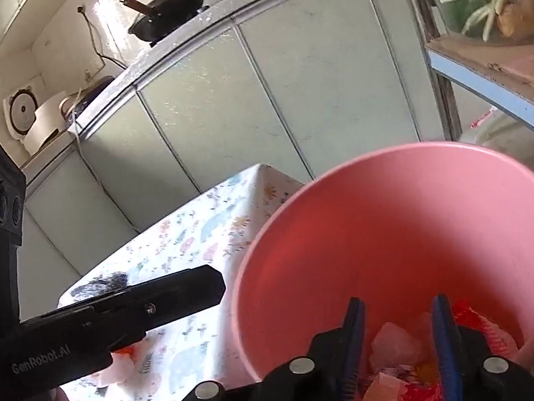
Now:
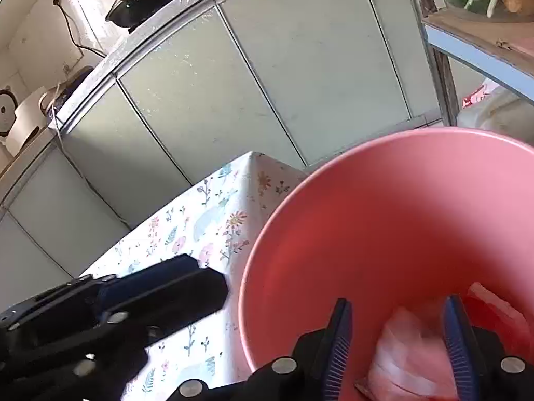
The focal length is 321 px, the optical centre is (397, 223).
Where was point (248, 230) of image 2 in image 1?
[250, 232]
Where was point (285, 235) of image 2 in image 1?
[282, 236]
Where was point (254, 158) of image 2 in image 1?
[261, 170]
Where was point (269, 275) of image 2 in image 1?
[265, 270]
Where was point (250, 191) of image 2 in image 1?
[256, 199]
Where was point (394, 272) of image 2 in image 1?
[386, 280]
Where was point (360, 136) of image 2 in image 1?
hidden
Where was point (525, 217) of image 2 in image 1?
[508, 226]
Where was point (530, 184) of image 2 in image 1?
[509, 193]
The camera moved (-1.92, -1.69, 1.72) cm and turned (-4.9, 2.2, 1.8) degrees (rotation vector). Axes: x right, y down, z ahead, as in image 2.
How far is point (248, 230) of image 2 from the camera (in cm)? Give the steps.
Match in image 1: (250, 232)
Lens distortion: too large to triangulate
Estimated depth ~ 24.6 cm
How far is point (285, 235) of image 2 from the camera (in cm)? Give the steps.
Match in image 1: (282, 236)
Lens distortion: too large to triangulate
Estimated depth ~ 23.0 cm
